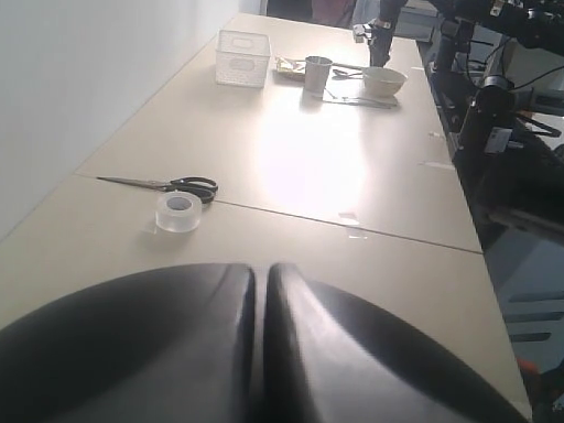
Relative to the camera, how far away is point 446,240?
2.860 feet

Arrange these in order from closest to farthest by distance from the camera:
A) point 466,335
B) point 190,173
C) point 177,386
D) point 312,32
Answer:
point 177,386 → point 466,335 → point 190,173 → point 312,32

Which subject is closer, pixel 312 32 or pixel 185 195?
pixel 185 195

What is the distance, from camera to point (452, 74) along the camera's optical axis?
5.153ft

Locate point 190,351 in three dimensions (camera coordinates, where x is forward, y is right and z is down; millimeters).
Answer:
(78, -13, 20)

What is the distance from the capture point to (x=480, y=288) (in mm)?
785

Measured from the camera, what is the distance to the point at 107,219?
31.07 inches

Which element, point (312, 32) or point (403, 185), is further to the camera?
point (312, 32)

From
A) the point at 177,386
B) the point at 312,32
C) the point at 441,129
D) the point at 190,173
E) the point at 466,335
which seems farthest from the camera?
the point at 312,32

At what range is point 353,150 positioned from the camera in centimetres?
110.5

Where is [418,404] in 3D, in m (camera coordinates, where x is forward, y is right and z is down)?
(0.067, 0.016, 0.023)

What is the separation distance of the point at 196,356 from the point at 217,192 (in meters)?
0.838

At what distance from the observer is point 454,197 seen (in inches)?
39.01

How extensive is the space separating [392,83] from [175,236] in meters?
0.816

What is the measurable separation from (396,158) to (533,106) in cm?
27.6

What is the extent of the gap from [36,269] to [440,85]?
1.258 metres

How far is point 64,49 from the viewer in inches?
29.79

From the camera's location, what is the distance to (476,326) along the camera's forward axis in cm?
71.9

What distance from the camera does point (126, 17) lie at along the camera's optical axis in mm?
944

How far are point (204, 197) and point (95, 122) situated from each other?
0.238 meters

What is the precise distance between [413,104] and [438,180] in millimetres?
379

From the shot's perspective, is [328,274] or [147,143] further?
[147,143]

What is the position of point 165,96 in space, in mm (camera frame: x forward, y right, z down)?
(1213, -264, -262)
